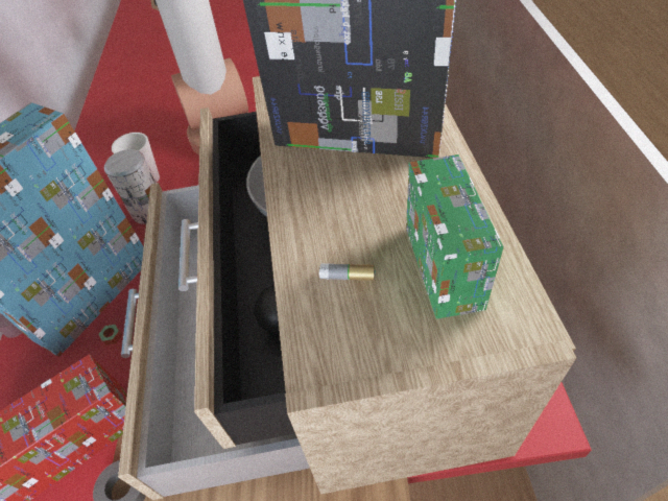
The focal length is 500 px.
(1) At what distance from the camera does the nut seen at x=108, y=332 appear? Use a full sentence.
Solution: The estimated depth of the nut seen at x=108, y=332 from the camera is 74.1 cm.
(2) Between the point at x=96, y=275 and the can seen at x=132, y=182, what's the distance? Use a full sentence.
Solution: As the crow flies, the point at x=96, y=275 to the can seen at x=132, y=182 is 16.5 cm.
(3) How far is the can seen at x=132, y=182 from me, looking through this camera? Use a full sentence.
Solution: From where the picture was taken, the can seen at x=132, y=182 is about 80.6 cm away.
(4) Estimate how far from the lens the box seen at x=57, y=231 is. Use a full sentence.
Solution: The image puts the box seen at x=57, y=231 at a depth of 65.4 cm.
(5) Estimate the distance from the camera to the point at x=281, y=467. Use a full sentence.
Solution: The camera sees the point at x=281, y=467 at a depth of 56.4 cm.
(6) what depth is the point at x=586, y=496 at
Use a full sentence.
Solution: The point at x=586, y=496 lies at roughly 98.9 cm from the camera.
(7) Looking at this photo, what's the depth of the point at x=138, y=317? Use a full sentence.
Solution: The distance between the lens and the point at x=138, y=317 is 61.9 cm.
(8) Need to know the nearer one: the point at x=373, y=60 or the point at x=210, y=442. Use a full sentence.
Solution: For the point at x=373, y=60 versus the point at x=210, y=442, closer to the camera is the point at x=373, y=60.
